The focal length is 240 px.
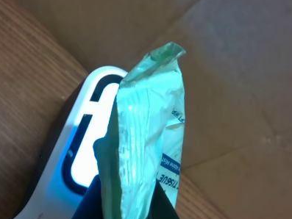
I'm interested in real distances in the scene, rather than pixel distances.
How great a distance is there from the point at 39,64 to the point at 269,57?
20.9 centimetres

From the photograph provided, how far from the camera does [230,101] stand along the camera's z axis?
225mm

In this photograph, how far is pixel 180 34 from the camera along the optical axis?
209 mm

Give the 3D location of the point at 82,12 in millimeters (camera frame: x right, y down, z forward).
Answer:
(-66, -101, 239)

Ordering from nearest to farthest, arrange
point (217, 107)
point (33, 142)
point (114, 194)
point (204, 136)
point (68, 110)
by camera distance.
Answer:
point (114, 194) < point (68, 110) < point (33, 142) < point (217, 107) < point (204, 136)

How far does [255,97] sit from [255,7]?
0.076 metres

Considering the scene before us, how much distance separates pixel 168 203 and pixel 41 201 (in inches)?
3.79

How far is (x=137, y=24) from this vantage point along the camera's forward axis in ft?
0.726

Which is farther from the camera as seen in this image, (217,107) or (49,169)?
(217,107)

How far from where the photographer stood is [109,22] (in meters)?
0.233

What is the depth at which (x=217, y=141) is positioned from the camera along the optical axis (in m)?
0.257

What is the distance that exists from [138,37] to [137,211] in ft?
0.616

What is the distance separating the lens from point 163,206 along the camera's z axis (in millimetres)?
70

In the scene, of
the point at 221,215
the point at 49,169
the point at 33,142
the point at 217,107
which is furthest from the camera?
the point at 221,215

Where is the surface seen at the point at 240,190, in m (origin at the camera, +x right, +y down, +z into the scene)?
(0.108, 0.093, 0.282)

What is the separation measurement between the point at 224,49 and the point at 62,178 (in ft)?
0.520

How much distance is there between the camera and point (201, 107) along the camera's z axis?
0.242m

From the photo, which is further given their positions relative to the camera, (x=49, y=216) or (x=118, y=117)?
(x=49, y=216)

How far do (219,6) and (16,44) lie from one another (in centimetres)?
19.1

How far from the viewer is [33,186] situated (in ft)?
0.488

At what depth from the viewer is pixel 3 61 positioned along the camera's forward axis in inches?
8.33

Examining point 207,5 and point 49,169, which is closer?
point 49,169

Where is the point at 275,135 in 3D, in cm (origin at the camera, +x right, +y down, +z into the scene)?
(11.8, 2.4, 22.5)
